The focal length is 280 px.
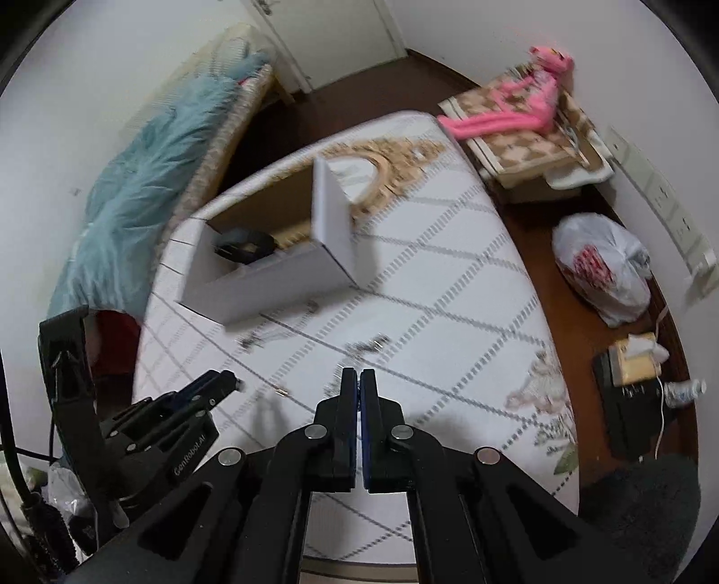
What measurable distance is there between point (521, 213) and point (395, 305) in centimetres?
69.0

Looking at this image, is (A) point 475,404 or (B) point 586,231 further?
(B) point 586,231

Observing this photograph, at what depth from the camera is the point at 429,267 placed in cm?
23.2

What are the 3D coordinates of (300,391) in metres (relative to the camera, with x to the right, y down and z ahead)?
(-0.049, 0.075, 0.231)

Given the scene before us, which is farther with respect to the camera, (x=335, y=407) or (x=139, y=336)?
(x=139, y=336)

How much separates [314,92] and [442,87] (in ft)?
3.92

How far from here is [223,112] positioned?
0.81 metres

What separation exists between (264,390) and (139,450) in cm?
14.6

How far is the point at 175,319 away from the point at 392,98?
1601 millimetres

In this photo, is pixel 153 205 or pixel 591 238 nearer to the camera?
pixel 591 238

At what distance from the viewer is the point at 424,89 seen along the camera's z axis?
3.976 feet

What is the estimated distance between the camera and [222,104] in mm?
799

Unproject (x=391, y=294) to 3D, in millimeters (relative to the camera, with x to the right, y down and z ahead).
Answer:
(30, -10, 236)

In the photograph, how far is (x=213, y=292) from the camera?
0.24 meters

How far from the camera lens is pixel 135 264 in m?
0.42

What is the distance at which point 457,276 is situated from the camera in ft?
0.72

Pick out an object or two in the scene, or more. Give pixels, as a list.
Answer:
- white plastic bag [600, 269]

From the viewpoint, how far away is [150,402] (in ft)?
0.55
